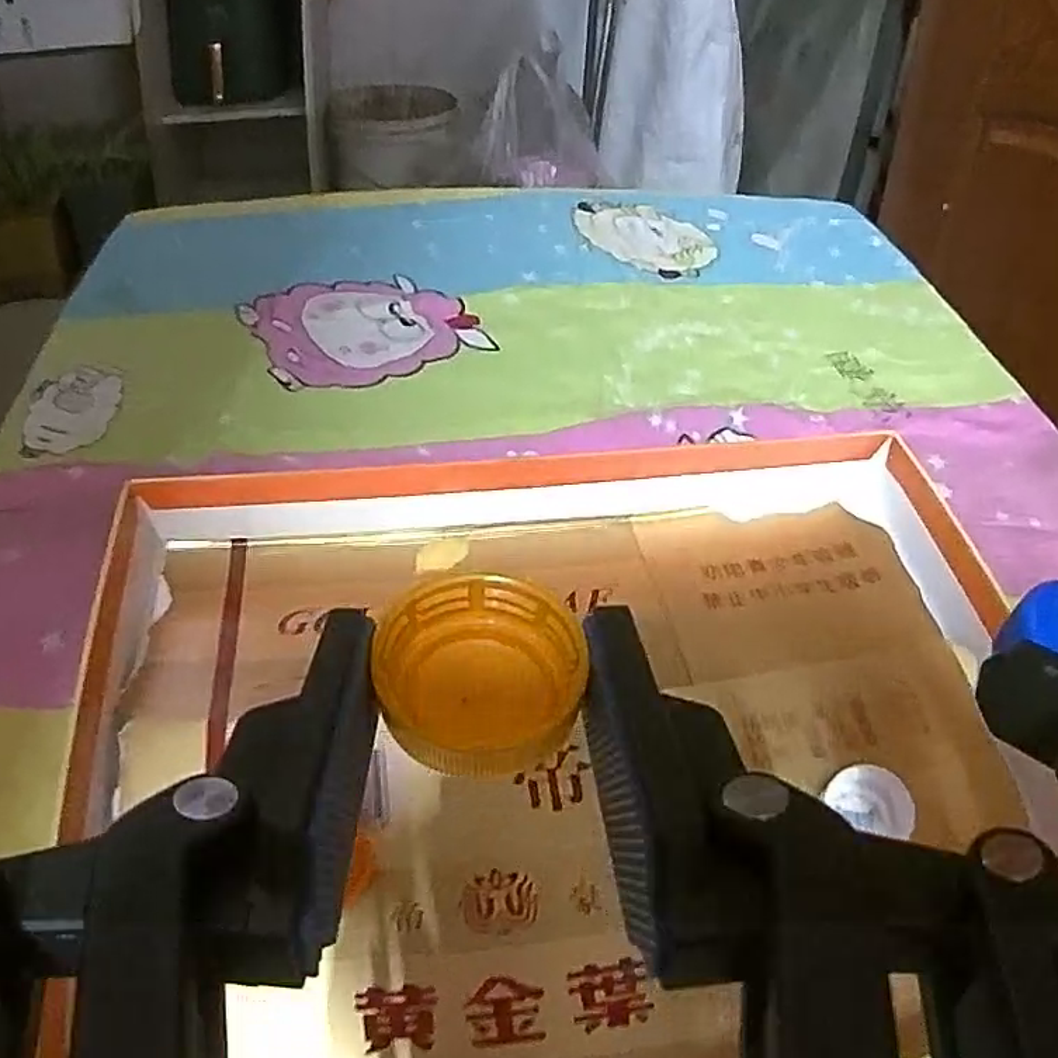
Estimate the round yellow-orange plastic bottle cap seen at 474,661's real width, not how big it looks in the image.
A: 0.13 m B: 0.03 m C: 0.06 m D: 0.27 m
B
